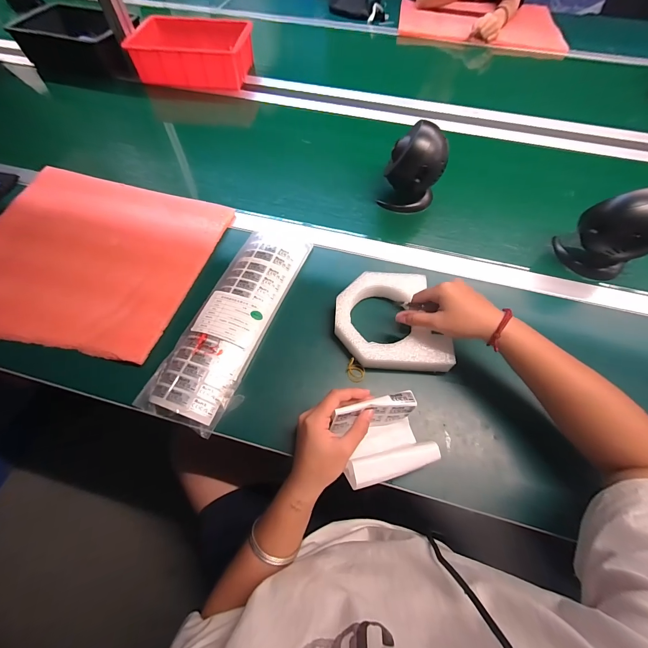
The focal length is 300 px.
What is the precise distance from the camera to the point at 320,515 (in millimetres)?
567

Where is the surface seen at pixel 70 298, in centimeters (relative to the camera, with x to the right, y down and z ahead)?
(-40.2, -4.0, 47.8)

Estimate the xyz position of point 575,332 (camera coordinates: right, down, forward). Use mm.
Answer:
(466, 16, 560)

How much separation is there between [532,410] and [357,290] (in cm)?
29.0

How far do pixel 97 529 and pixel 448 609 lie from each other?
1.482 m

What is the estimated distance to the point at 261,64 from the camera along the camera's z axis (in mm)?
1673

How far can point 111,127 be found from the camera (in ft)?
3.487

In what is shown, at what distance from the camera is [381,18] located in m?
1.024

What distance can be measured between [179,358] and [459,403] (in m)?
0.397

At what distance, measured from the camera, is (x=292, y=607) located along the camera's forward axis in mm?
262

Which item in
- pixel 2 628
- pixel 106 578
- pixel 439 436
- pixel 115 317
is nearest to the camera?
pixel 439 436

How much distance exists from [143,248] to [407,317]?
45.2cm

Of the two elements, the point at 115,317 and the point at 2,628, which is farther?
the point at 2,628

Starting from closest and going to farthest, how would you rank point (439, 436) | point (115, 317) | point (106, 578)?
point (439, 436)
point (115, 317)
point (106, 578)

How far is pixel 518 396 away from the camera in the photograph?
0.421m

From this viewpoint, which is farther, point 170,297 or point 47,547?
point 47,547

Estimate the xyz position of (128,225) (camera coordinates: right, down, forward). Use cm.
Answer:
(-34.8, -17.4, 53.5)

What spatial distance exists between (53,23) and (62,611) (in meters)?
1.900

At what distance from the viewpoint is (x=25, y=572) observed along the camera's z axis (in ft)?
3.393

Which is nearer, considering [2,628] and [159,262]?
[159,262]

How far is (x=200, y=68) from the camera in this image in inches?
30.26

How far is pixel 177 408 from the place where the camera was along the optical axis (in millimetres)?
382
